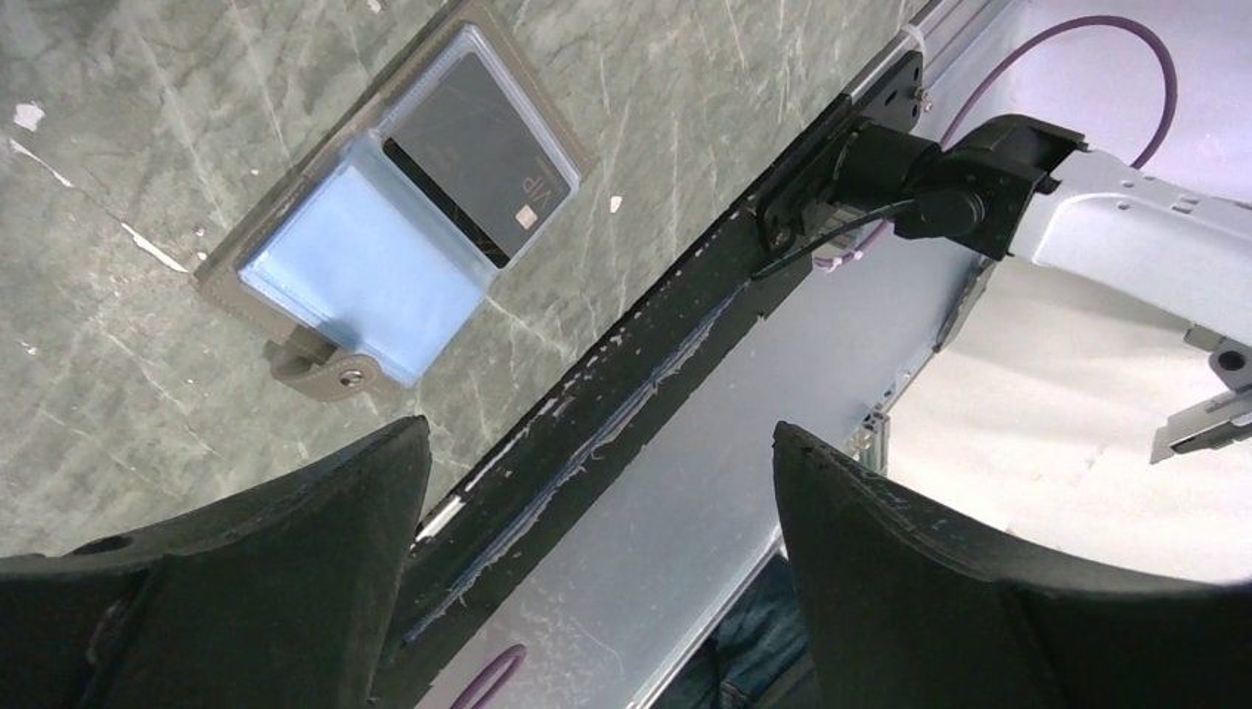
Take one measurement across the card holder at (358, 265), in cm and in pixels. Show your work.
Physical size ≈ 16.6 cm
Opposite edges: (270, 360), (539, 90)
Size in pixels = √((539 − 270)² + (360 − 90)²) = 381 px
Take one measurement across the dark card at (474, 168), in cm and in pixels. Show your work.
Physical size ≈ 5.3 cm
Opposite edges: (438, 205), (523, 120)
Size in pixels = √((523 − 438)² + (205 − 120)²) = 120 px
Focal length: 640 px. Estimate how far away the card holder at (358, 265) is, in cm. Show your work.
Distance from the camera = focal length × physical size ÷ size in pixels = 640 × 16.6 ÷ 381 = 27.9 cm
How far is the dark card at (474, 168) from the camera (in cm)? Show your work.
Distance from the camera = focal length × physical size ÷ size in pixels = 640 × 5.3 ÷ 120 = 28.3 cm
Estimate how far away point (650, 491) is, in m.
0.542
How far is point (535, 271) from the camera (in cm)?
34.3
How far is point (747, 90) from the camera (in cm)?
39.1
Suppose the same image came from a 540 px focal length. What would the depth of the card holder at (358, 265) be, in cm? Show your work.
Distance from the camera = focal length × physical size ÷ size in pixels = 540 × 16.6 ÷ 381 = 23.5 cm
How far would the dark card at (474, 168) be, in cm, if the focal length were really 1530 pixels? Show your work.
Distance from the camera = focal length × physical size ÷ size in pixels = 1530 × 5.3 ÷ 120 = 67.6 cm
